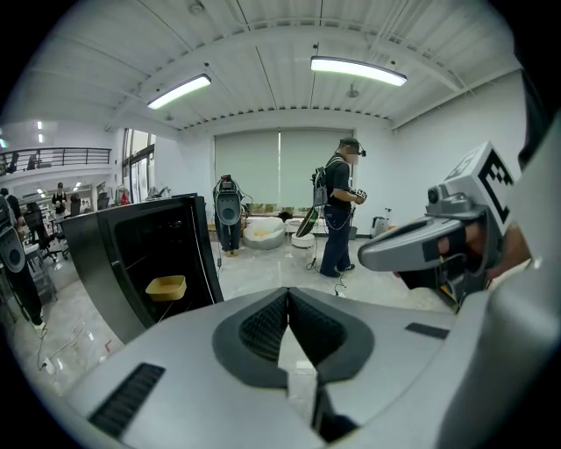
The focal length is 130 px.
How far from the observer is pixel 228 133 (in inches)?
115.21

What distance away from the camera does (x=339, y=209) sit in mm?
1314

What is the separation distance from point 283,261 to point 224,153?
3.05 m

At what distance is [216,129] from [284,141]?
1.79 metres

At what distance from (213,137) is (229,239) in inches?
112.93

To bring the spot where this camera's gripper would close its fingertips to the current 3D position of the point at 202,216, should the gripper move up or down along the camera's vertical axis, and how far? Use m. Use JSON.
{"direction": "up", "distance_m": 0.086}

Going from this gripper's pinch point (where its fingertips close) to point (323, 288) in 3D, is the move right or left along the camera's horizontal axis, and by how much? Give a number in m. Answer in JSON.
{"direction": "right", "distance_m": 0.477}

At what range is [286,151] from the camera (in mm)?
2908

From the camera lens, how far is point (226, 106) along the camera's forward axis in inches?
85.47

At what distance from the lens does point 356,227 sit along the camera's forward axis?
2797 millimetres

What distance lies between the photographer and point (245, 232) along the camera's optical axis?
268.8cm

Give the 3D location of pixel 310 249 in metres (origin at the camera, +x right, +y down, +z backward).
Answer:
(0.543, 0.483, -2.440)

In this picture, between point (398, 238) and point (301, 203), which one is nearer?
point (398, 238)

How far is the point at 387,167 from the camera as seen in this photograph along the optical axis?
2484mm

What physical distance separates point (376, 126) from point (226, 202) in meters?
3.62

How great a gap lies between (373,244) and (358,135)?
136.75 inches

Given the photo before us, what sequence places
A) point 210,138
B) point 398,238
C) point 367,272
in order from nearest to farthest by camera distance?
point 398,238, point 367,272, point 210,138

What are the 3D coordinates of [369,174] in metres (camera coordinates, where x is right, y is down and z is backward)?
(1.997, -1.121, -2.606)

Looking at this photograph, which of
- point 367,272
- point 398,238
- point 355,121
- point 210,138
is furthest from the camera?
point 210,138

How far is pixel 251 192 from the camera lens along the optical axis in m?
3.23

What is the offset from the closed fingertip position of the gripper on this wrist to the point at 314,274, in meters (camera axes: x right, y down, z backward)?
(0.428, 0.625, -1.589)

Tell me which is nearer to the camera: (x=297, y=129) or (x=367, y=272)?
(x=367, y=272)

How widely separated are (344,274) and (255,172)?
2.86 meters

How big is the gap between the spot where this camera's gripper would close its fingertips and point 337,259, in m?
1.62

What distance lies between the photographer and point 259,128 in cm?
280.7

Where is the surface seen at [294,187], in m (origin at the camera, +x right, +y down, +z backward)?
(0.291, -0.883, -3.102)

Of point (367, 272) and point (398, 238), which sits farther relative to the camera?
point (367, 272)
